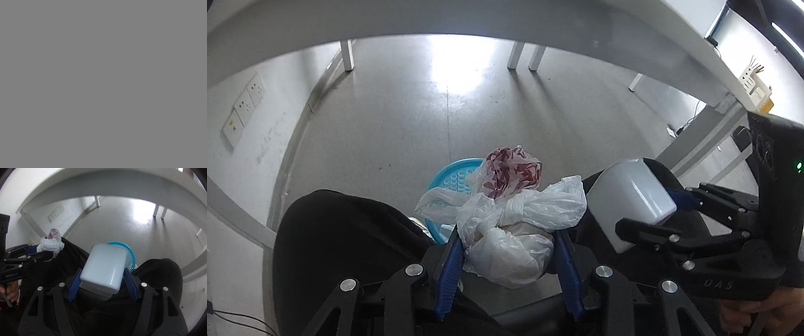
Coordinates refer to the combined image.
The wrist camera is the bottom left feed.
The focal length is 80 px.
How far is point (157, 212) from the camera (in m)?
1.048
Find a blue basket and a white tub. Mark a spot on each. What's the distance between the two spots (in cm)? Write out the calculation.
Blue basket: at (130, 256), depth ≈ 51.2 cm
White tub: at (103, 266), depth ≈ 9.8 cm
Gap in the image plane ≈ 18.4 cm
Depth gap = 51.2 - 9.8 = 41.4 cm
Straight-line distance = √(gap in the image plane² + depth gap²) = √(18.4² + 41.4²) = 45.3 cm
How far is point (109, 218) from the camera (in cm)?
107.3
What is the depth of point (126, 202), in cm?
129.3
